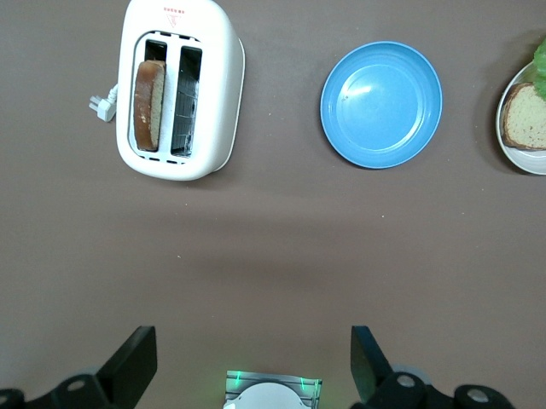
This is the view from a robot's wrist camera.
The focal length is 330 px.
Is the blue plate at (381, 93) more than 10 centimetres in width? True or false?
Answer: true
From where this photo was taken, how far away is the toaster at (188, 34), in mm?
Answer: It's 381 millimetres away.
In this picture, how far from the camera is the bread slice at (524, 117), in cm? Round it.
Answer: 54 centimetres from the camera.
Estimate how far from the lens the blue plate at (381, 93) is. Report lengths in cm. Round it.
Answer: 54 centimetres.
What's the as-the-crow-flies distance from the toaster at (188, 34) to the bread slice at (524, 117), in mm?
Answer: My estimate is 536 millimetres.
